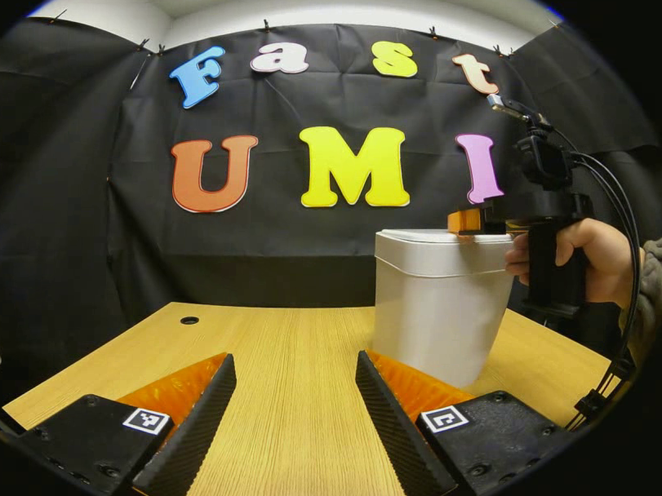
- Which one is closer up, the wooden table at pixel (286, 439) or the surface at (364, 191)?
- the wooden table at pixel (286, 439)
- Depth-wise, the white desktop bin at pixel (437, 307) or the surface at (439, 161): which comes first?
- the white desktop bin at pixel (437, 307)
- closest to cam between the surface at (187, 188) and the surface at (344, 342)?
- the surface at (344, 342)
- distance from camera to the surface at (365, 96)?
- 76.0 cm
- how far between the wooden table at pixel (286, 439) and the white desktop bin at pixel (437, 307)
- 26.1 cm
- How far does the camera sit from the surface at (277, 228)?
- 73.3 cm
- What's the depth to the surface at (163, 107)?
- 64.6 cm
